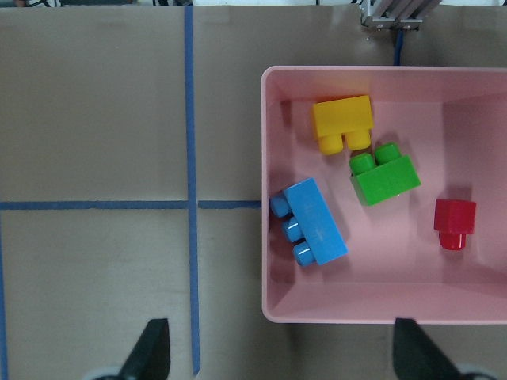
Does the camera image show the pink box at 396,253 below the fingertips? no
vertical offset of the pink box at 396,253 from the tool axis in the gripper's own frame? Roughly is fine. 5 cm down
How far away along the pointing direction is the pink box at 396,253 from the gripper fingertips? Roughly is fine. approx. 28 cm
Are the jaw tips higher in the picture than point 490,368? yes
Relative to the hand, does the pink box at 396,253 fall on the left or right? right
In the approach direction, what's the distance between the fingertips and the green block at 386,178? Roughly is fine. approx. 25 cm
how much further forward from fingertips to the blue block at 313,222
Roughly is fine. approx. 25 cm
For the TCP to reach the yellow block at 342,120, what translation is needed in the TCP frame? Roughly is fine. 8 cm right; 11 cm up; 26 cm forward
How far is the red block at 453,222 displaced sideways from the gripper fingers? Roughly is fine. 21 cm right
